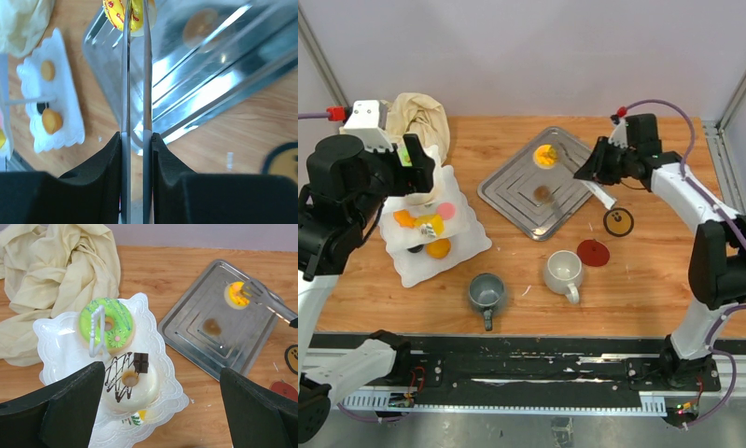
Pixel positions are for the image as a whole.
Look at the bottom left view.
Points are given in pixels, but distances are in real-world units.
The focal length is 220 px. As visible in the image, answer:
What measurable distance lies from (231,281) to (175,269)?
174 mm

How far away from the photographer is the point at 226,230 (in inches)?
25.94

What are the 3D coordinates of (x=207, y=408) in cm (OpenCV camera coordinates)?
(14.0, 17.2, 51.1)

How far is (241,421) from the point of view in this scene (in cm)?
10.4

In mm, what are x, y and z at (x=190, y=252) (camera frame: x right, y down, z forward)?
(133, -265, 703)

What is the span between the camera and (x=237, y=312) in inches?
24.66

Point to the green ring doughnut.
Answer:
(106,322)

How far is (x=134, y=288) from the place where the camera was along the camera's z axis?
62.9 cm

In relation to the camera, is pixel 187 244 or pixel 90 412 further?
pixel 187 244

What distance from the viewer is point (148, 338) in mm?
278

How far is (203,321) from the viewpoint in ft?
1.983

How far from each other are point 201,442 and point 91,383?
0.439m

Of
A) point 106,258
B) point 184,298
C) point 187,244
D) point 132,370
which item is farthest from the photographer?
point 187,244

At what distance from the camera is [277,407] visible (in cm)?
7.6

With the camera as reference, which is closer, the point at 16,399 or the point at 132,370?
the point at 16,399

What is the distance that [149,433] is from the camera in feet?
1.513

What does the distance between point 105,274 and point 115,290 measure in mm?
47

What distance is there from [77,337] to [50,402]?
0.594 ft
